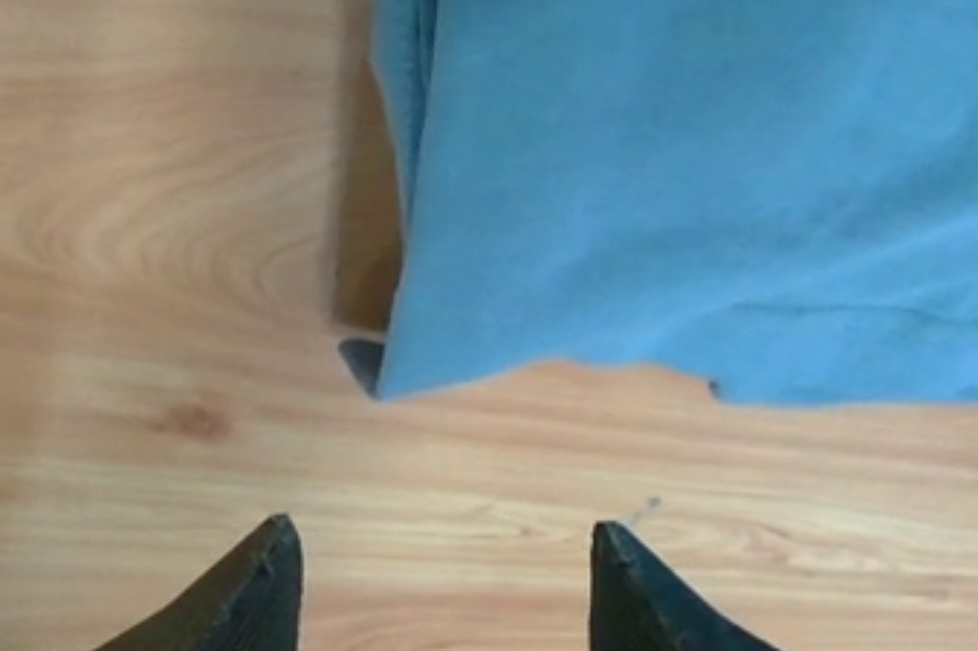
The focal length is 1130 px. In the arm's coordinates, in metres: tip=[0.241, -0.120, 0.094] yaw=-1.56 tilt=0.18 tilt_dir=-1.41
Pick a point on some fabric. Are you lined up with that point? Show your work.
Fabric: pixel (852, 41)
Spot straight below the gripper: (362, 153)
Gap right in the picture ≈ 0.073 m
Gap up in the picture ≈ 0.033 m
Picture right, in the arm's axes = (cos(yaw), sin(yaw)) = (cos(-1.56), sin(-1.56)) = (0.011, -1.000)
Picture up, in the arm's axes = (-sin(yaw), cos(yaw)) = (1.000, 0.011)
Move = gap right × picture right + gap up × picture up = 0.073 × (0.011, -1.000) + 0.033 × (1.000, 0.011) = (0.034, -0.073) m
New position = tip + move = (0.241, -0.120) + (0.034, -0.073) = (0.275, -0.193) m
Distance to move = √(0.034² + (-0.073)²) = 0.081 m
Lined up (within 0.02 m)? 0.081 ≥ 0.02, so no
